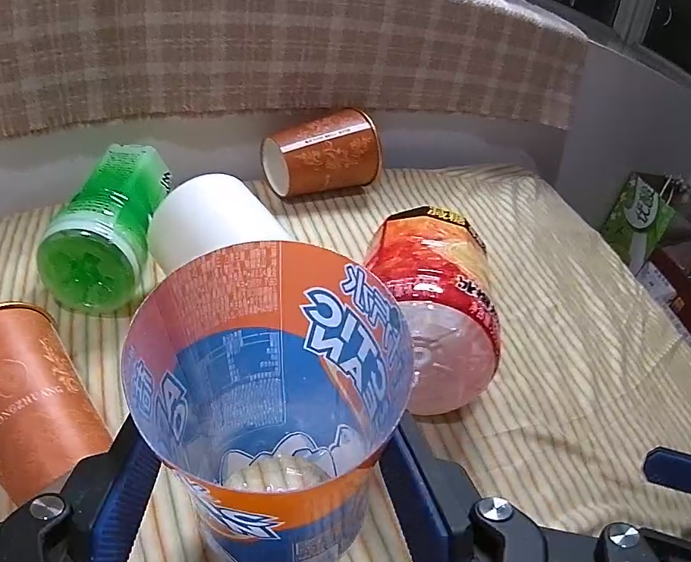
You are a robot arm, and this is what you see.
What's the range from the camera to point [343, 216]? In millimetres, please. Around 390 mm.
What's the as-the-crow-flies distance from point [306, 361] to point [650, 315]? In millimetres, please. Estimated: 413 mm.
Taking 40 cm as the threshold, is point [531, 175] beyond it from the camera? yes
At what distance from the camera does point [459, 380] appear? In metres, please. Roughly 0.231 m from the viewpoint.
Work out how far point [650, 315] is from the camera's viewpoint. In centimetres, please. I'd estimate 39.7 cm.
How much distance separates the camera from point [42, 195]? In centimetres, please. Close to 32.8 cm.
